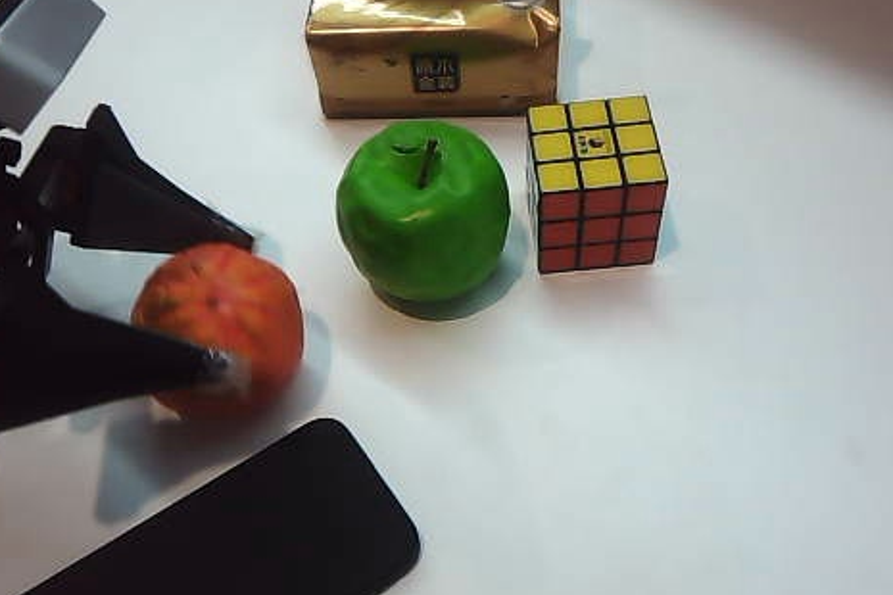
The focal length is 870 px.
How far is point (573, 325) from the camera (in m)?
0.41
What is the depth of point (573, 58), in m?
0.52
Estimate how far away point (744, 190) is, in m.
0.45
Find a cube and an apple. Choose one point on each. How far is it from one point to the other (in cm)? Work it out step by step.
Cube: at (596, 175), depth ~ 38.9 cm
Apple: at (425, 189), depth ~ 37.9 cm
Gap in the image plane ~ 7.6 cm
Depth gap = 38.9 - 37.9 = 1.0 cm
Straight-line distance = sqrt(gap in the image plane**2 + depth gap**2) = sqrt(7.6**2 + 1.0**2) = 7.7 cm
